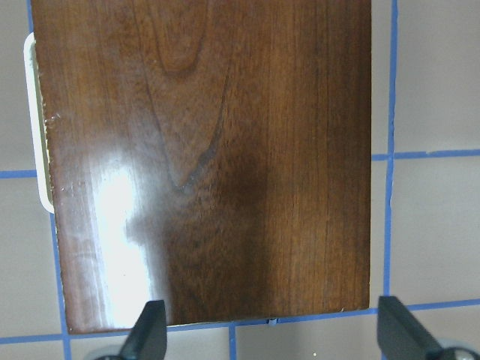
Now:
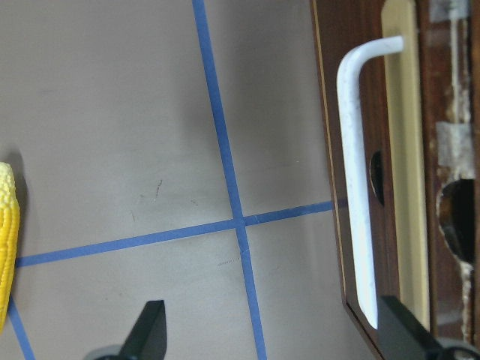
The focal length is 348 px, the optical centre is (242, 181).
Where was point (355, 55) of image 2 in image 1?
[30, 36]
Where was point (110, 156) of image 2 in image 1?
out of view
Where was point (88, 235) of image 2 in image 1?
out of view
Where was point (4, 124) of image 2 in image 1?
out of view
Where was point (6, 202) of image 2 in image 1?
out of view
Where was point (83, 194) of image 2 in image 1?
out of view
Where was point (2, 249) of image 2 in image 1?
out of view
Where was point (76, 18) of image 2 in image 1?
out of view
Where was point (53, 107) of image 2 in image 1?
out of view
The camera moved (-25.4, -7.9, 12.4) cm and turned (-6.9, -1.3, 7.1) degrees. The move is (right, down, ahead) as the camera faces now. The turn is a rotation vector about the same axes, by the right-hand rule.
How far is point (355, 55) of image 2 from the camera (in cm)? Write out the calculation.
Match in image 1: (30, 36)
Lens distortion: small
Without the rotation = (30, 36) rotated by (6.9, 1.3, -7.1) degrees = (10, 15)
Disparity in x = 10 - 355 = -345 px
Pixels from centre = 10 - 242 = -232 px
Depth = (focal length * move right - pixels from centre * move ahead) / disparity = (348 * (-25.4) - (-232) * 12.4) / (-345) = (-8839.2 - (-2876.8)) / (-345) = -5962.4 / (-345) = 17.3 cm
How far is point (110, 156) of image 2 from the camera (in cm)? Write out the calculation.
Match in image 1: out of view, so can't triangulate
Estimated depth: about 32.8 cm
